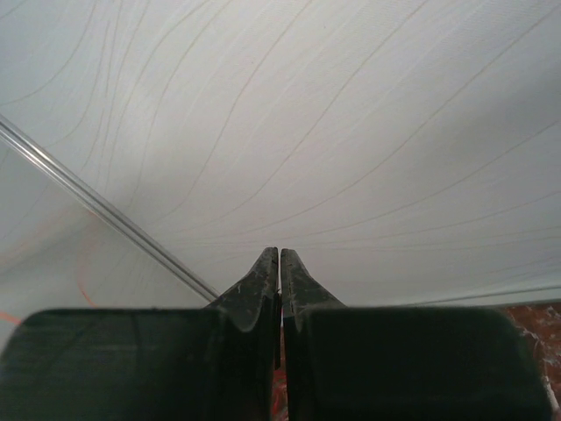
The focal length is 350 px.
[INFO] the surface at column 392, row 166/the surface at column 422, row 269 farther from lens: surface at column 422, row 269
[INFO] 3D dist the surface at column 422, row 269 to the surface at column 318, row 240 (cm): 21
[INFO] viewer distance to the surface at column 178, row 169 (cm): 67
[INFO] closer to camera (the surface at column 79, row 108 vs the surface at column 107, row 174): surface at column 79, row 108
